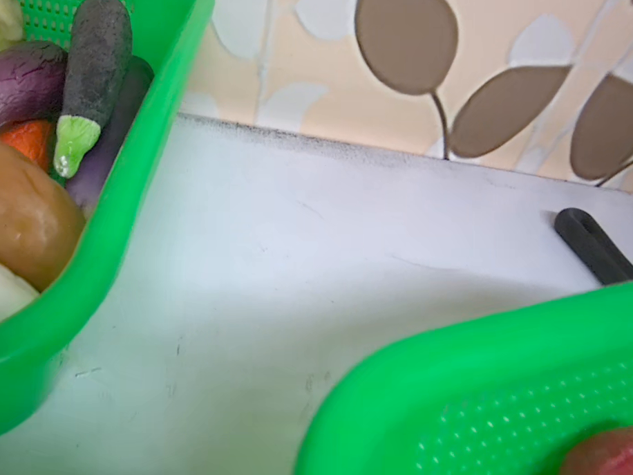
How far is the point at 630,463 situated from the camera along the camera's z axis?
18.3 cm

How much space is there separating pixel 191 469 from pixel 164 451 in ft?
0.05

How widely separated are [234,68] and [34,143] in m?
0.22

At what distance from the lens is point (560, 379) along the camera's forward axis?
178mm

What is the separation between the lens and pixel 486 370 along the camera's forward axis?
153 millimetres

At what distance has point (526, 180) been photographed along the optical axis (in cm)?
48.4

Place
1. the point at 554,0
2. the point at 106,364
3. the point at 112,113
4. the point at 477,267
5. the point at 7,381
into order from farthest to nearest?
the point at 554,0 → the point at 477,267 → the point at 112,113 → the point at 106,364 → the point at 7,381

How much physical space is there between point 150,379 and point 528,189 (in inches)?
15.01

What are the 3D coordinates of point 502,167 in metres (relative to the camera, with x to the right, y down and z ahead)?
(0.174, -0.061, 0.528)

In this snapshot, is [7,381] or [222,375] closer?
[7,381]

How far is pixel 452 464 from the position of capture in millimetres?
172

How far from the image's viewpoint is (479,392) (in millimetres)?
156

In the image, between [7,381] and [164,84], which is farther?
[164,84]

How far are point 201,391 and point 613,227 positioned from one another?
15.41 inches

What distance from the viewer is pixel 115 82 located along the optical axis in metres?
0.27

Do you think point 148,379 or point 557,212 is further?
point 557,212

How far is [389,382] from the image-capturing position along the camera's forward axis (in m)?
0.13

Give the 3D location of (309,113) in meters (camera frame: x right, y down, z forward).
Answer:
(-0.012, -0.107, 0.461)

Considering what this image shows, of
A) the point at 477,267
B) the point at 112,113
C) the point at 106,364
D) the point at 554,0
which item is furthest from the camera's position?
the point at 554,0

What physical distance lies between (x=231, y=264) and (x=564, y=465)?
0.19 meters

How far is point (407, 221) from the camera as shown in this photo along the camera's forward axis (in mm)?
381

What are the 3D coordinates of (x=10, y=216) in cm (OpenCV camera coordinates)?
(-13.2, -1.0, 17.8)

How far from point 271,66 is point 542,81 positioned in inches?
9.37
